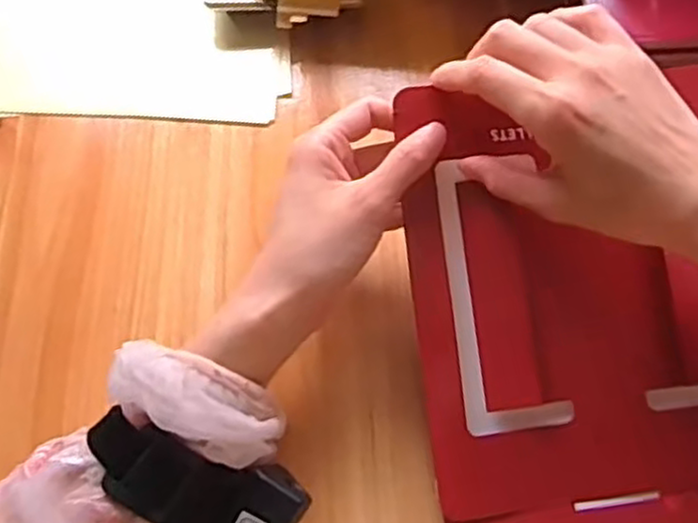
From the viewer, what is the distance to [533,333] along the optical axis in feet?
1.271

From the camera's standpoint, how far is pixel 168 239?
456 millimetres

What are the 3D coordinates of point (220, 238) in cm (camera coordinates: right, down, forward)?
(-7.8, -1.5, 45.4)

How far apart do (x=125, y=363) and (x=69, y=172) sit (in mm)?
184

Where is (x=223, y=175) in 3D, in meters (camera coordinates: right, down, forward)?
(-0.080, -0.055, 0.472)

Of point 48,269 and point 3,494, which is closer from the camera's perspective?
point 3,494

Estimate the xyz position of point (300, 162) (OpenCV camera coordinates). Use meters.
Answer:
(-0.024, -0.051, 0.376)

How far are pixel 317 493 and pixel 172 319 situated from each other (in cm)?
13.2

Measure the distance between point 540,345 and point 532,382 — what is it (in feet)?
0.073

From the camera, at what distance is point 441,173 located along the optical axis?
398 mm

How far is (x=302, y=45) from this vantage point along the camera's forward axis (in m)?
0.506

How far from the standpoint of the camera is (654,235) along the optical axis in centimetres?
32.6

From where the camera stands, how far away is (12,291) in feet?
1.468

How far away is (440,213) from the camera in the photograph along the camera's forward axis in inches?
15.62

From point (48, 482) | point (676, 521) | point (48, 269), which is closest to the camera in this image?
point (48, 482)

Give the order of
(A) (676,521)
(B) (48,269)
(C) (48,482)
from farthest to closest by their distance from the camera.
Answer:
1. (B) (48,269)
2. (A) (676,521)
3. (C) (48,482)

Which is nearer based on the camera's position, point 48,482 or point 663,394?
point 48,482

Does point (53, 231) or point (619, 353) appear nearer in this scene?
point (619, 353)

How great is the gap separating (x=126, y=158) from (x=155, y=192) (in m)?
0.033

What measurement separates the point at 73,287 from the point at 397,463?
0.218m

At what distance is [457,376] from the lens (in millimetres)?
378

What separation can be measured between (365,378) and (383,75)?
21.3cm

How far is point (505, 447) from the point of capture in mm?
382
